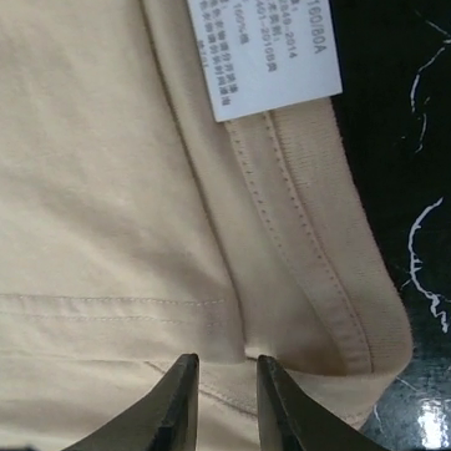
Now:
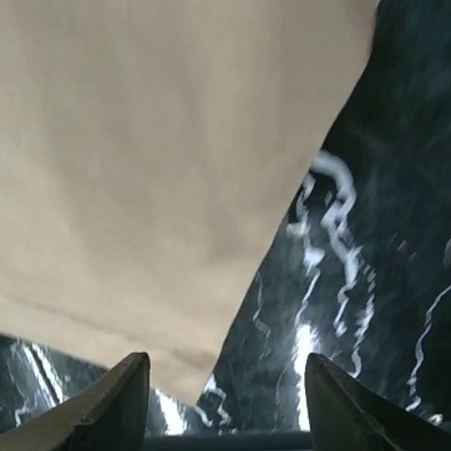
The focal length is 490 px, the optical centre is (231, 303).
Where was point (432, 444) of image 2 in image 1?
on the gripper
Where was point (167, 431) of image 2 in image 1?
out of view
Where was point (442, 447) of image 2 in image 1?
on the gripper
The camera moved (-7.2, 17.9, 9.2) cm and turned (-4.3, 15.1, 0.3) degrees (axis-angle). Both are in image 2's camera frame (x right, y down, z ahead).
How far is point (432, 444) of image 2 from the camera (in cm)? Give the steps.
Same point in image 1: it moves with the camera, so can't triangulate
Estimated depth: about 8.1 cm
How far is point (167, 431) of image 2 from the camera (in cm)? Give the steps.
Same point in image 1: out of view, so can't triangulate
Estimated depth: about 25.2 cm
